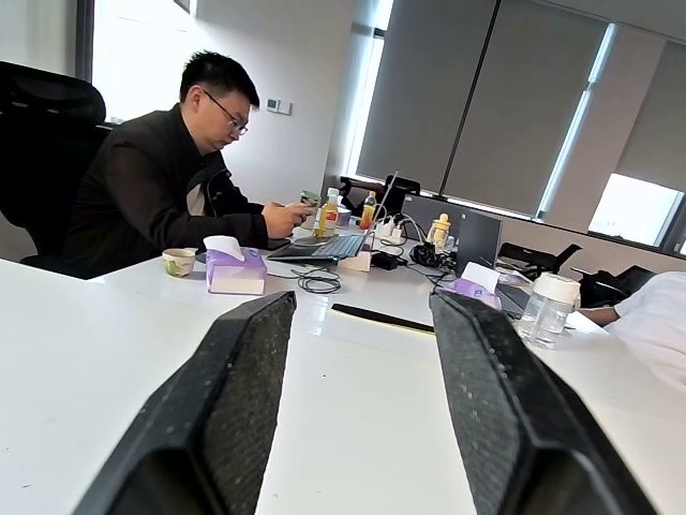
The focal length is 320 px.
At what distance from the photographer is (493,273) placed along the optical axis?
75.8cm

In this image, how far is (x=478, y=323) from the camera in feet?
0.230

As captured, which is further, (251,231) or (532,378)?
(251,231)

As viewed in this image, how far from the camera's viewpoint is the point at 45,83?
0.966 m

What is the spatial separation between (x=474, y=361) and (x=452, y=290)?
782mm

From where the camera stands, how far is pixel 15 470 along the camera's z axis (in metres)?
0.233

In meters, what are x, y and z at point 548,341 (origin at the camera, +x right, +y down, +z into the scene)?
(0.410, 0.134, 0.690)

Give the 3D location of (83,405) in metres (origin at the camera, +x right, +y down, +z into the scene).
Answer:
(-0.253, 0.118, 0.303)

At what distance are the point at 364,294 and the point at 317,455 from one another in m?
0.473

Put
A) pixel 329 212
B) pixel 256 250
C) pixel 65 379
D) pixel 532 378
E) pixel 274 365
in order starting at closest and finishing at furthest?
pixel 532 378
pixel 274 365
pixel 65 379
pixel 256 250
pixel 329 212

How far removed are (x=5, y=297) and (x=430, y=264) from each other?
1.020 meters

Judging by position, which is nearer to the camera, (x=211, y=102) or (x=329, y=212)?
(x=211, y=102)

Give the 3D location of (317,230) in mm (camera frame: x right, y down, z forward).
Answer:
(-127, -170, 1148)

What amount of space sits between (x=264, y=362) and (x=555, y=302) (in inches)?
28.77

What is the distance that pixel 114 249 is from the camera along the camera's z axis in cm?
89.8

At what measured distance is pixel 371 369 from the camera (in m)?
0.470

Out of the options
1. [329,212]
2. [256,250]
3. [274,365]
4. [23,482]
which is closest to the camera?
[274,365]

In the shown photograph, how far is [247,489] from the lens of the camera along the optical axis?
65mm

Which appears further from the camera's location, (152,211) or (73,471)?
(152,211)

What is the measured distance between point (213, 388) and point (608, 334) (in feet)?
3.632

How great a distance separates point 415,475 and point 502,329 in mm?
308

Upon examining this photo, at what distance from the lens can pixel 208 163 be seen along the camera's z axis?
100.5 centimetres

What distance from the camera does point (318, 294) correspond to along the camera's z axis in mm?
698
